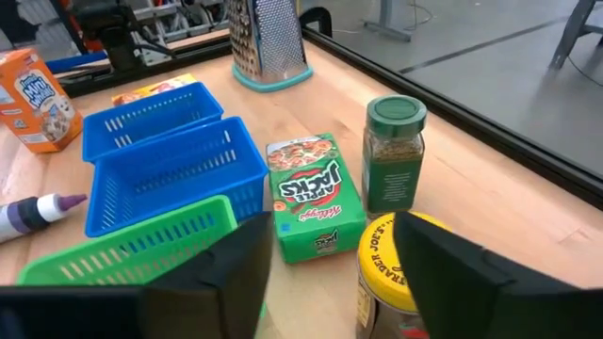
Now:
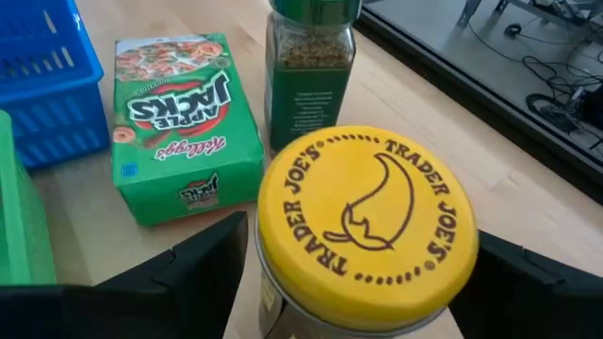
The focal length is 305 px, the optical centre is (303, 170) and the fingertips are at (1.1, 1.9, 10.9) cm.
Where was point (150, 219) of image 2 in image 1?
[293, 259]
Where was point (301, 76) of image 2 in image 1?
[388, 165]
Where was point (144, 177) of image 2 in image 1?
[294, 232]
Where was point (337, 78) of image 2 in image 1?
[413, 164]
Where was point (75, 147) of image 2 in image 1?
[245, 212]
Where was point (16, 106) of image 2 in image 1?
[227, 192]
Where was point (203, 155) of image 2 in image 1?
[328, 218]
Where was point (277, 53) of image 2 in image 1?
[372, 152]
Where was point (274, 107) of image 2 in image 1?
[370, 186]
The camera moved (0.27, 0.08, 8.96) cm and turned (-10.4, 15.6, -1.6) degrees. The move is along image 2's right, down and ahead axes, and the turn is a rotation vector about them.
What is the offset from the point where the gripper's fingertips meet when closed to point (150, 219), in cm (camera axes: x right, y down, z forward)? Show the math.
Match in image 1: (293, 259)
Lens distortion: small
Without the rotation = (293, 259) rotated by (10.4, -15.6, 1.6) degrees = (207, 202)
Shift in x = 207 - 150 = 57 px
Pixels from centre = 207 - 303 = -96 px
Depth = (focal length * move right - pixels from centre * move ahead) / shift = (305 * 0.27 - (-96) * 8.96) / 57 = (82.35 - (-860.16)) / 57 = 942.51 / 57 = 16.5 cm
Right of the camera = (x - centre x) * depth / focal length = (150 - 303) * 16.5 / 305 = -8.3 cm
Down from the camera = (y - centre y) * depth / focal length = (219 - 170) * 16.5 / 305 = 2.7 cm
Offset = (right, down, depth) - fingertips = (-8.3, 2.7, 16.5) - (1.1, 1.9, 10.9) = (-9.4, 0.8, 5.6) cm
Between the fingers? no
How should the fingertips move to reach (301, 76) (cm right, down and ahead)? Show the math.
Match in image 1: (388, 165)
Lens distortion: small
Without the rotation = (388, 165) rotated by (10.4, -15.6, 1.6) degrees = (304, 111)
Shift in y = 111 - 76 = 35 px
Pixels from centre = 111 - 170 = -59 px
Depth = (focal length * move down - pixels from centre * move ahead) / shift = (305 * 0.08 - (-59) * 8.96) / 35 = (24.4 - (-528.64)) / 35 = 553.04 / 35 = 15.8 cm
Right of the camera = (x - centre x) * depth / focal length = (301 - 303) * 15.8 / 305 = -0.1 cm
Down from the camera = (y - centre y) * depth / focal length = (76 - 170) * 15.8 / 305 = -4.9 cm
Offset = (right, down, depth) - fingertips = (-0.1, -4.9, 15.8) - (1.1, 1.9, 10.9) = (-1.2, -6.8, 4.9) cm
Between the fingers? no
